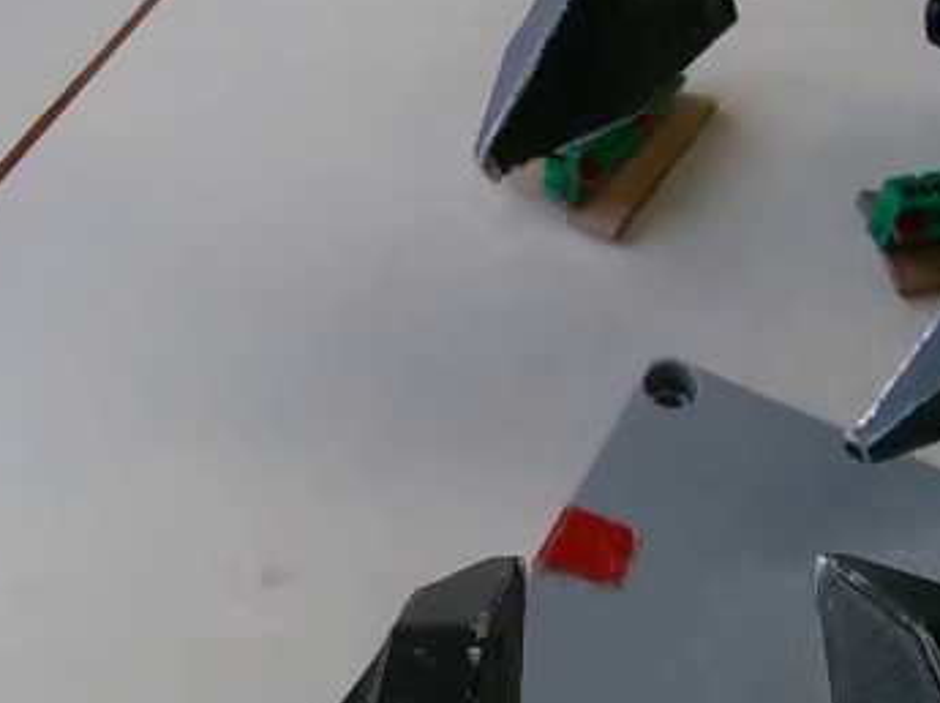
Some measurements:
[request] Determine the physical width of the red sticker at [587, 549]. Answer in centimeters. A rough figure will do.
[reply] 1 cm
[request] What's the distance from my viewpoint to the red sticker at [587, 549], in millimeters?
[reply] 138 mm
